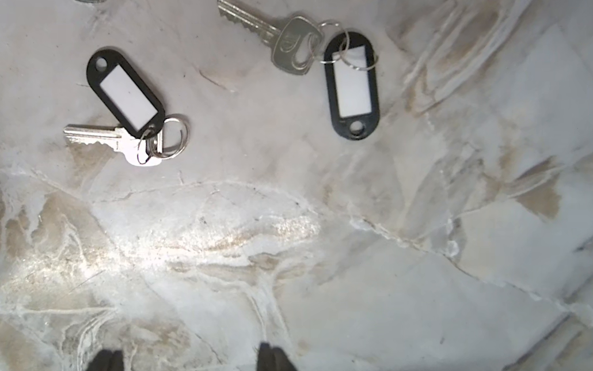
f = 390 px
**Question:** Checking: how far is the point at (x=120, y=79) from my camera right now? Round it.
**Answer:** Around 0.17 m.

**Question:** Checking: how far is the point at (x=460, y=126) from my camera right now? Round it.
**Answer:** Around 0.21 m.

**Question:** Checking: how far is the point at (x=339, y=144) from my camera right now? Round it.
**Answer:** Around 0.21 m.

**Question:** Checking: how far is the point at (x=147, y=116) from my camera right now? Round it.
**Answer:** Around 0.18 m.

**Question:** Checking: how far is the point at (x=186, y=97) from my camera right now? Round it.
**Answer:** Around 0.18 m.

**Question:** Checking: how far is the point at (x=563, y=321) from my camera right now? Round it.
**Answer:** Around 0.26 m.

